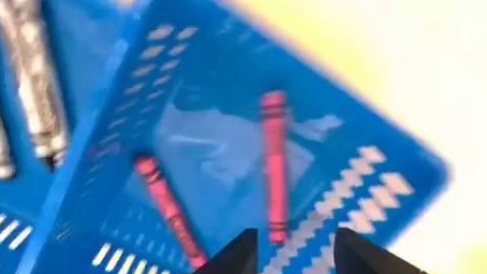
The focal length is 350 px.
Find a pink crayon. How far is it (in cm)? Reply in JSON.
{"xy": [272, 102], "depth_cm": 15.4}
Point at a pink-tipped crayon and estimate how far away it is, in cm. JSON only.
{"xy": [148, 171], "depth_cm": 17.0}
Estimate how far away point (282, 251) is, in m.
0.185
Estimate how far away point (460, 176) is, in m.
0.173
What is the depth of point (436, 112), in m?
0.158
